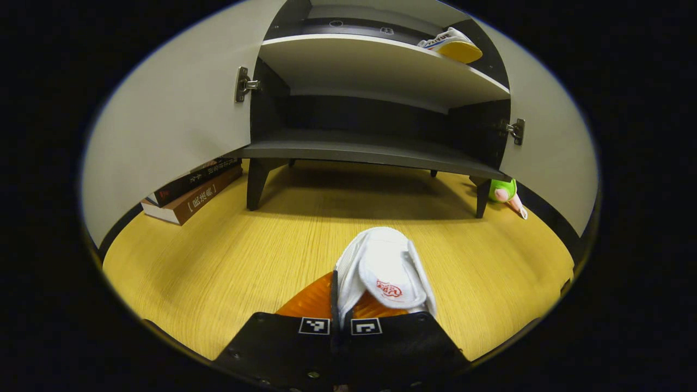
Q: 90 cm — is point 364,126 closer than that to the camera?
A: yes
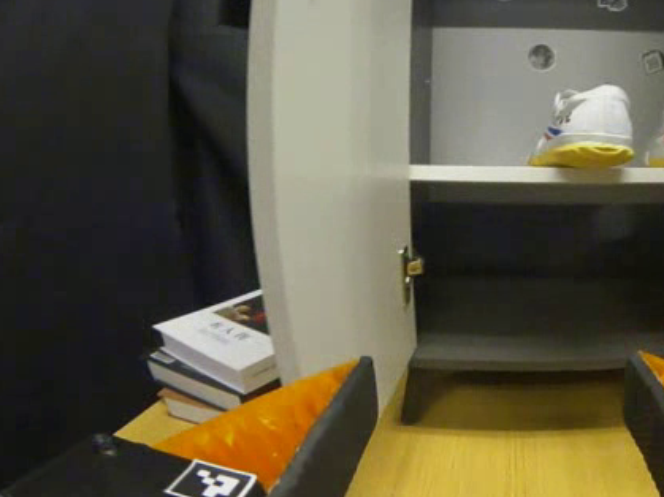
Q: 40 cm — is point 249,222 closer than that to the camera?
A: no
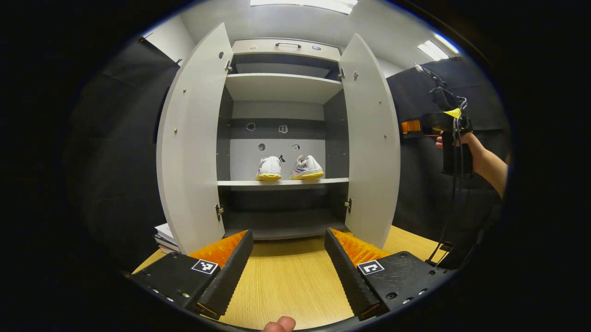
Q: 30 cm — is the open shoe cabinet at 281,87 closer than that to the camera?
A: no
